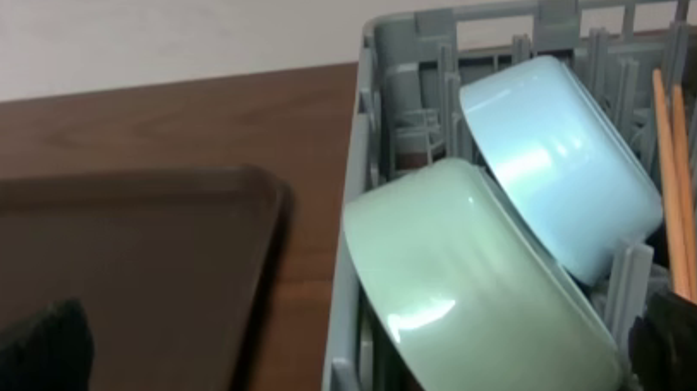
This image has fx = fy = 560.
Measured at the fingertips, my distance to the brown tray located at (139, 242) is 13.1 inches.
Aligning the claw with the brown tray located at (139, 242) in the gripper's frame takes 6.0 inches to the left and 6.1 inches down.
